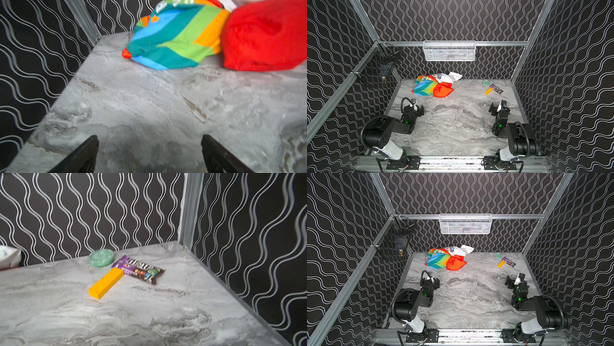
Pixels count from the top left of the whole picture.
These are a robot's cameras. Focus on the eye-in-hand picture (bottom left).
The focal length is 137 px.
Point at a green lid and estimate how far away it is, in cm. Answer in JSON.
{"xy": [100, 258], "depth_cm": 38.0}
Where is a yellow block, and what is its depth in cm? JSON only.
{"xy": [106, 283], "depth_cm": 30.4}
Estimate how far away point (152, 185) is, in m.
0.405
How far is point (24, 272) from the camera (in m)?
0.388
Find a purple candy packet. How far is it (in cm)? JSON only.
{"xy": [139, 267], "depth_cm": 33.4}
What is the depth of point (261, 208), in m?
0.245
